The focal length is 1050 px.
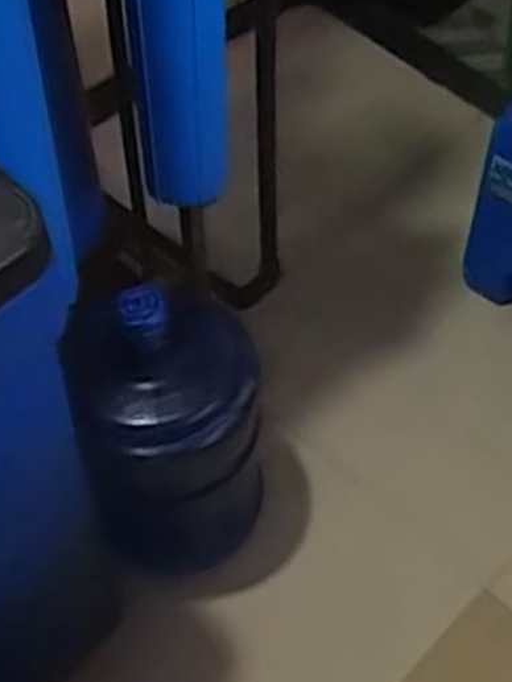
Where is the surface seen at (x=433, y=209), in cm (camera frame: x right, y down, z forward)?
(32.5, -24.2, 190.3)

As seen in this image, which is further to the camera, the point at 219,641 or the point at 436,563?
the point at 436,563

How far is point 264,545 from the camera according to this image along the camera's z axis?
4.953 feet

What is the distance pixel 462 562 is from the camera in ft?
5.738

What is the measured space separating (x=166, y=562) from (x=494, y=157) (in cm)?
75.1

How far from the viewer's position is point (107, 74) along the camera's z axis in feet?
6.723

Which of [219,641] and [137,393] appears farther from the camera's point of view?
[219,641]

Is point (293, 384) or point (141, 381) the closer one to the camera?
point (141, 381)

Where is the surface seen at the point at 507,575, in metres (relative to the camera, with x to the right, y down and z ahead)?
(0.416, 0.389, 1.731)

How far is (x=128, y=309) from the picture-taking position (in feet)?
3.971

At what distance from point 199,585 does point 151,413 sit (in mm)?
314

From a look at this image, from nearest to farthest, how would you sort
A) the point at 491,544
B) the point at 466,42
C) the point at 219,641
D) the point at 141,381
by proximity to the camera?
1. the point at 141,381
2. the point at 219,641
3. the point at 491,544
4. the point at 466,42

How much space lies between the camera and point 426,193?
1.949 m

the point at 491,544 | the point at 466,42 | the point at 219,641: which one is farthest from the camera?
the point at 466,42

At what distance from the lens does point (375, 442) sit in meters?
1.817

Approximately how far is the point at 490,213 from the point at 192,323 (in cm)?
66.4

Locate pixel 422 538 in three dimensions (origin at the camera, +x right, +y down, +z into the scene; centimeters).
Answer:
(28.1, 33.3, 176.7)

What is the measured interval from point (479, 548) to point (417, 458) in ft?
0.590

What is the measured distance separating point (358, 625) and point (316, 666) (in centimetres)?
9.7

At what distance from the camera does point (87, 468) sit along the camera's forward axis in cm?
122.8

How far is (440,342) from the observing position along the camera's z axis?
5.953ft

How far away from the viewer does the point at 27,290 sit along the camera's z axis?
0.833m

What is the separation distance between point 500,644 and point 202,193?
2.285 feet
